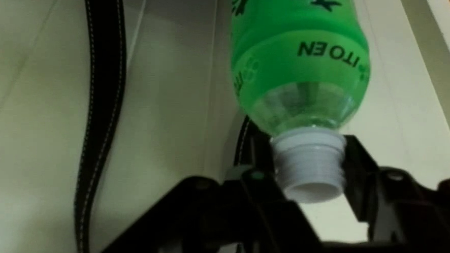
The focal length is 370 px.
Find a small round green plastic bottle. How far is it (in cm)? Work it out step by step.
Location: (300, 62)
Opposite edges: (232, 68), (370, 68)
Size in the image = 370 - 232 = 138 px
True size ≈ 6.1 cm
Distance = focal length * true size / size in the image = 370 * 6.1 / 138 = 16.4 cm
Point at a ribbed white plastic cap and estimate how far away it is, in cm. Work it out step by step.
Location: (307, 147)
Opposite edges: (308, 127), (308, 202)
Size in the image = 202 - 127 = 75 px
True size ≈ 3.1 cm
Distance = focal length * true size / size in the image = 370 * 3.1 / 75 = 15.3 cm
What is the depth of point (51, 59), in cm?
33.2
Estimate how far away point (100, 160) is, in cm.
29.1
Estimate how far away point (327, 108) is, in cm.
15.8
